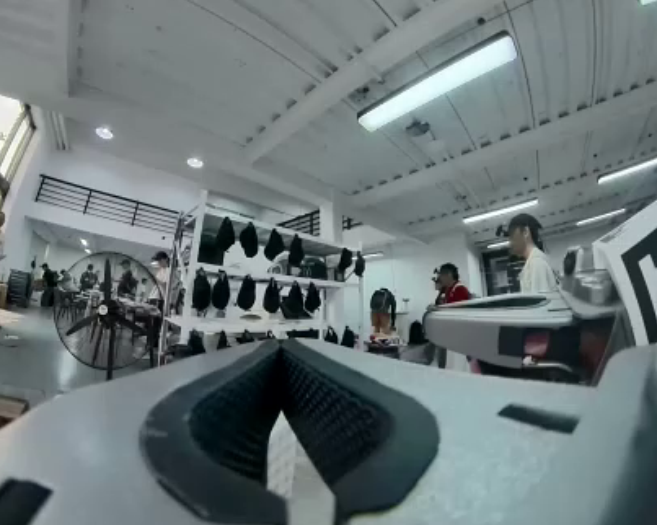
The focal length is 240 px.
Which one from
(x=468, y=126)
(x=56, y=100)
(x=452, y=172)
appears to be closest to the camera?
(x=56, y=100)

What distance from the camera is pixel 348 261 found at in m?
2.784

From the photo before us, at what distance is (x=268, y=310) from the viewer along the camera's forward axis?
1983 mm

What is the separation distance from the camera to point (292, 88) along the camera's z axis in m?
1.757

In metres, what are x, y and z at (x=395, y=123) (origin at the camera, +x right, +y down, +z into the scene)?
(0.731, -1.378, 2.268)

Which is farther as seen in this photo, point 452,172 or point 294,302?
point 452,172

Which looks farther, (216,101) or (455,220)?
(455,220)

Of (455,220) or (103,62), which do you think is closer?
(103,62)

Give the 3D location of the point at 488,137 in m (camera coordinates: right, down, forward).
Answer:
(1.919, -1.339, 2.477)

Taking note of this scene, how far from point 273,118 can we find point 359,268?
1.911 m

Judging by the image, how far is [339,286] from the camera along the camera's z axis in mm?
2697

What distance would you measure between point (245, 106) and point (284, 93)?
417 mm

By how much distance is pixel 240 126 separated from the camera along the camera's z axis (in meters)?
2.171

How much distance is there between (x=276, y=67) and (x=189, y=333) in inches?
82.35

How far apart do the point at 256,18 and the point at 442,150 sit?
2502 millimetres

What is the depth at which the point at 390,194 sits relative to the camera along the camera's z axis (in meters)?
3.538

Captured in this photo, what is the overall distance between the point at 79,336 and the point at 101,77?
7.137 feet

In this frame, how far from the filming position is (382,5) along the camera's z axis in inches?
42.14

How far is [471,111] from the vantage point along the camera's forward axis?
2076mm

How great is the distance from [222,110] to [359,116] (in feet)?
4.285

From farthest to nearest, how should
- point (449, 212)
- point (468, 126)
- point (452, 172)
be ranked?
point (449, 212) > point (452, 172) > point (468, 126)

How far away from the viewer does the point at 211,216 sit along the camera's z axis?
1.709 metres

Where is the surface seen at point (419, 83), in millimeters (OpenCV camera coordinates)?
(662, -1139, 1368)
